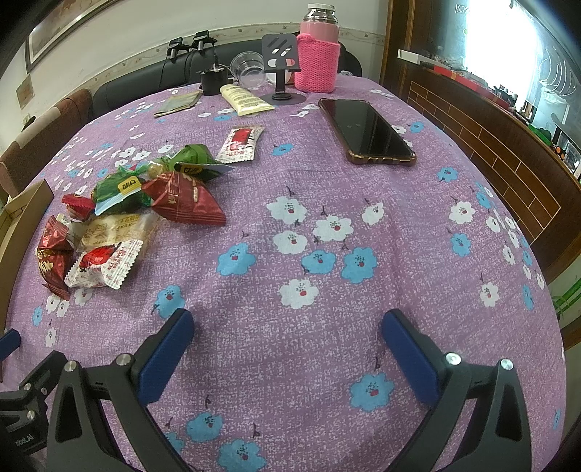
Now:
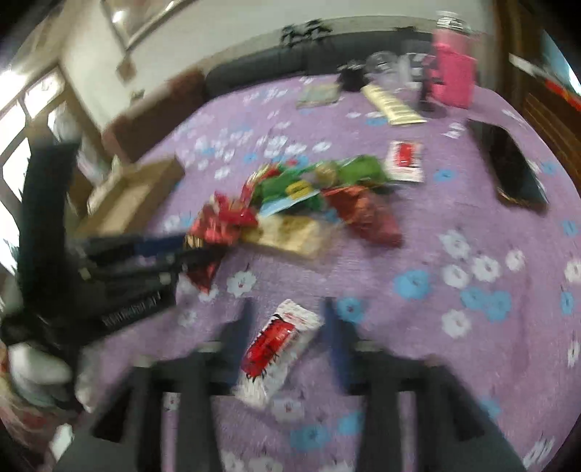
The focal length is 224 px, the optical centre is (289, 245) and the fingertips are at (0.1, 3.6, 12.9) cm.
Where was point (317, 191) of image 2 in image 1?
[141, 186]
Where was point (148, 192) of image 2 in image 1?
[19, 219]
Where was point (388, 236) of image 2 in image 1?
[204, 215]
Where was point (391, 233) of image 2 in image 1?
[208, 211]
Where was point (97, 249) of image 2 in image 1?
out of view
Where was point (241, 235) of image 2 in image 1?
[80, 239]
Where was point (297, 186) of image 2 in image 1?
[126, 183]
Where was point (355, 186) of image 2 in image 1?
[170, 173]
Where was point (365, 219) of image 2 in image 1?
[169, 199]
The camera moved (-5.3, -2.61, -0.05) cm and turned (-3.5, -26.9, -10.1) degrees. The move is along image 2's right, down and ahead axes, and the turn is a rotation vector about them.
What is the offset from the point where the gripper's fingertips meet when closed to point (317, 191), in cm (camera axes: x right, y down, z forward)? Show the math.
Match in image 1: (141, 186)
Lens distortion: too large to triangulate
Depth by eye ≈ 18.1 cm
Right of the camera = (x - centre x) × depth / focal length = (317 - 289) × 18.1 / 224 = 2.3 cm
Down from the camera = (y - centre y) × depth / focal length = (191 - 245) × 18.1 / 224 = -4.4 cm
From the fingertips = (right, down, depth) - fingertips = (2.3, -4.4, 18.1) - (0.1, 3.6, 12.9) = (2.2, -8.0, 5.2) cm
If I closed now, would that point be between the fingertips? no
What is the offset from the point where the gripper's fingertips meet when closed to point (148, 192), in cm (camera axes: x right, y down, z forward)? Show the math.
Match in image 1: (19, 219)
Lens distortion: too large to triangulate
Depth by eye ≈ 25.8 cm
Right of the camera ≈ -19.4 cm
Down from the camera ≈ -7.3 cm
From the fingertips = (right, down, depth) - fingertips = (-19.4, -7.3, 25.8) - (0.1, 3.6, 12.9) = (-19.5, -10.9, 12.9) cm
If I closed now, would that point be between the fingertips? no
